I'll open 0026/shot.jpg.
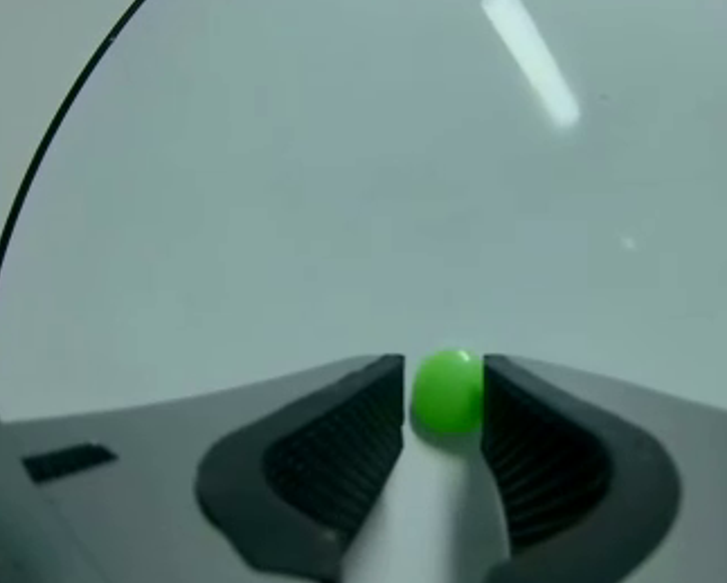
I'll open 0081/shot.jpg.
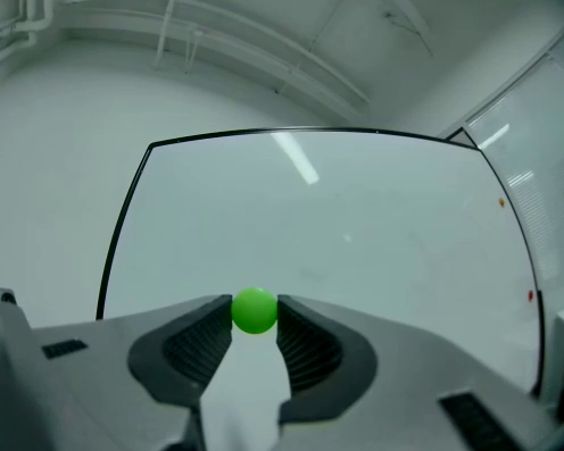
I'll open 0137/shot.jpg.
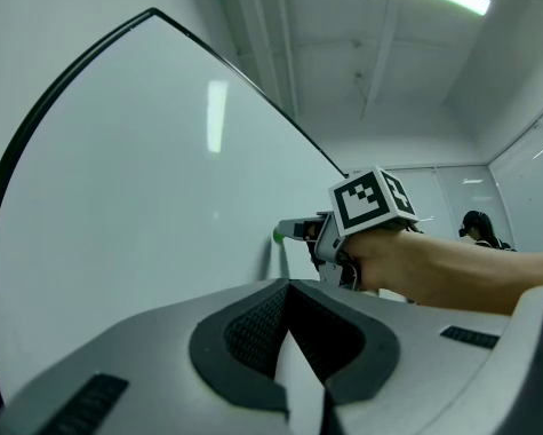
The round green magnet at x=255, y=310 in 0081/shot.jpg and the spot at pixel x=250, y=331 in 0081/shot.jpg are 1.5 centimeters apart.
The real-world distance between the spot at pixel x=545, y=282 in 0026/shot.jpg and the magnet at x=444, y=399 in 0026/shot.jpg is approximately 6.1 centimeters.
